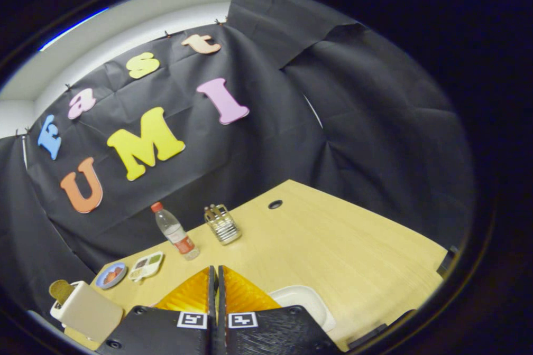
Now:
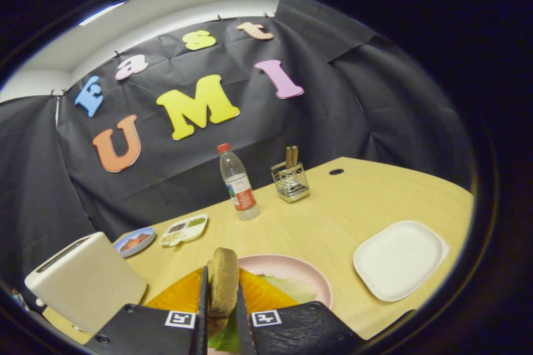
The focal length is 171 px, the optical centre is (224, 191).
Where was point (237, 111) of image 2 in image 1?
[182, 145]
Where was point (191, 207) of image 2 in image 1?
[154, 239]
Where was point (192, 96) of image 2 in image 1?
[138, 135]
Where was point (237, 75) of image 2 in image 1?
[180, 104]
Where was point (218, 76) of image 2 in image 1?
[160, 109]
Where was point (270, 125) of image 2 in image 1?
[215, 156]
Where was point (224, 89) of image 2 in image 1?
[167, 122]
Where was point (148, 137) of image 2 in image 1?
[106, 178]
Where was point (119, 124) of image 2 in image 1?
[80, 167]
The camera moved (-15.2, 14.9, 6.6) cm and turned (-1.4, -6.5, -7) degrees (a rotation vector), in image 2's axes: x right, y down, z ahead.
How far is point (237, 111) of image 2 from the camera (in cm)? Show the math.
Same point in image 1: (182, 145)
Lens distortion: too large to triangulate
Estimated depth: about 76.1 cm
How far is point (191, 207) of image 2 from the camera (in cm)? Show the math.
Same point in image 1: (154, 239)
Lens distortion: too large to triangulate
Estimated depth: about 86.3 cm
